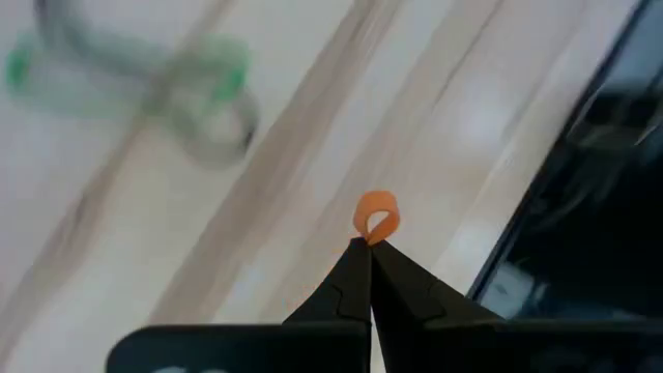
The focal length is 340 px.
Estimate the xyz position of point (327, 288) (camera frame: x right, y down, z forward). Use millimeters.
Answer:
(-1, 21, 71)

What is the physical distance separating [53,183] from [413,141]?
0.583 feet

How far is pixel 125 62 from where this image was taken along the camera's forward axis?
13.0cm

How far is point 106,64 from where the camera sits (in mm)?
127

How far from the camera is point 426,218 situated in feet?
0.736

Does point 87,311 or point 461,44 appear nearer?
point 87,311

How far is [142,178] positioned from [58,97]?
4.0cm

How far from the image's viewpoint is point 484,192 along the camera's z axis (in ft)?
0.810

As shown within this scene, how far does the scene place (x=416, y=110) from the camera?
0.665 ft

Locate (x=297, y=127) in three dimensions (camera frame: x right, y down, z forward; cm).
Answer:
(-1.8, -3.1, 16.9)

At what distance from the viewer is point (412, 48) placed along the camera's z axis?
19.3 centimetres

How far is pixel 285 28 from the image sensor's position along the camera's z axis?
157 millimetres

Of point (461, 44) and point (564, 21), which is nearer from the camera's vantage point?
point (461, 44)

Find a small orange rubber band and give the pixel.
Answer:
(375, 219)

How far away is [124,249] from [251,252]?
0.055 meters

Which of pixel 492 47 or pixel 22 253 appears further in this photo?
pixel 492 47

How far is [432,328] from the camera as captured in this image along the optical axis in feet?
0.182

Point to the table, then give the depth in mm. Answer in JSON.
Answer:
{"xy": [312, 155], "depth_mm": 176}

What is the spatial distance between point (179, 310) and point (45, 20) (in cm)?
12.7
